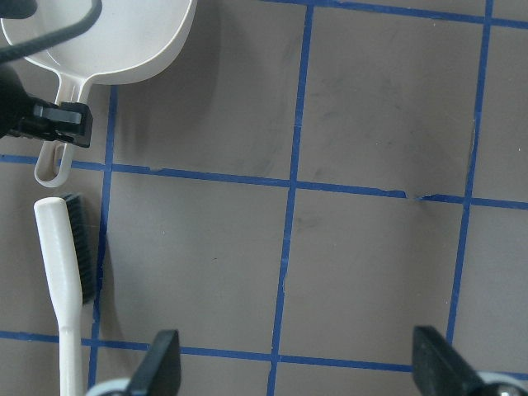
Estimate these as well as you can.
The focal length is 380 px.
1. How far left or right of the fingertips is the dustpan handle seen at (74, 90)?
left: 23.3 cm
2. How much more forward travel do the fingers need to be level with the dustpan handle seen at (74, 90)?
29.4 cm
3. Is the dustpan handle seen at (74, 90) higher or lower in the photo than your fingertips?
higher
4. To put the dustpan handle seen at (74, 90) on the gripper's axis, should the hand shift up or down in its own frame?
up
